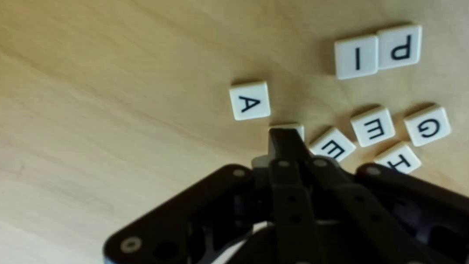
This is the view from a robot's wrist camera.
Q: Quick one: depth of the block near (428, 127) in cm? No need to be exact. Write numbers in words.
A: Seventeen centimetres.
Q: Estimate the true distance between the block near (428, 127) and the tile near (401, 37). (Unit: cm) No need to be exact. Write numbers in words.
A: Five centimetres.
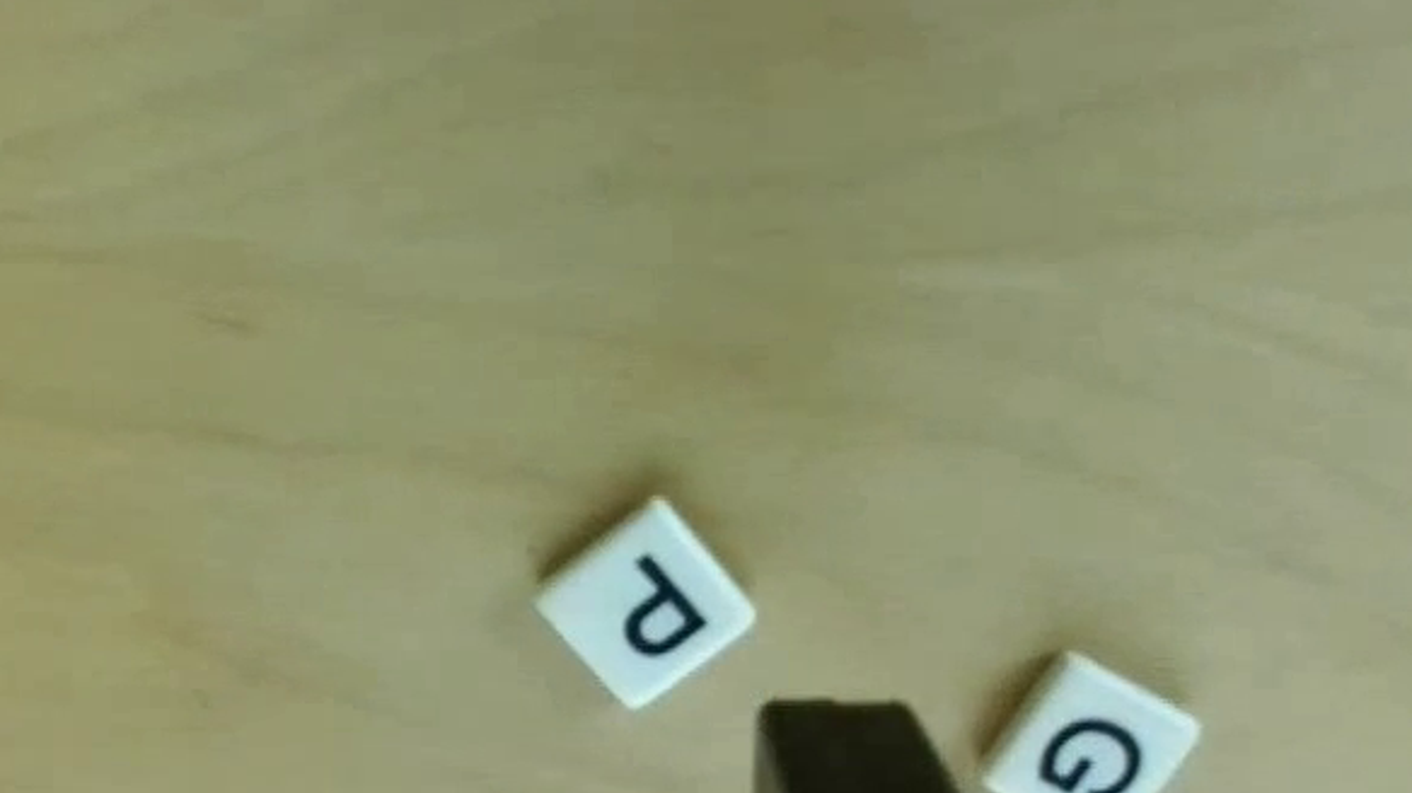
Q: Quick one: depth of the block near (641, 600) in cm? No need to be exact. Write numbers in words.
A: Twenty centimetres.
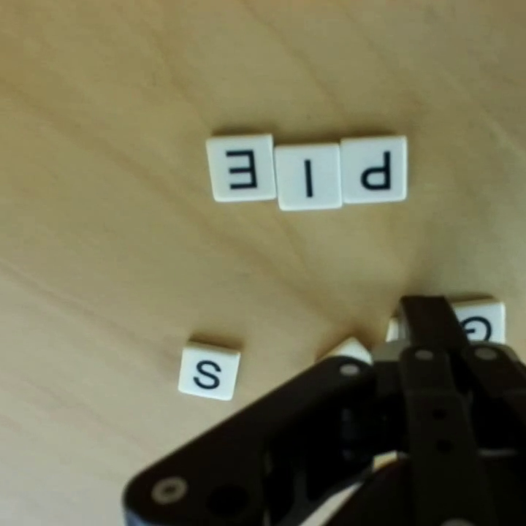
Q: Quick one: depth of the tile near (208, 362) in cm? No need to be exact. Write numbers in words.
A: Eighteen centimetres.
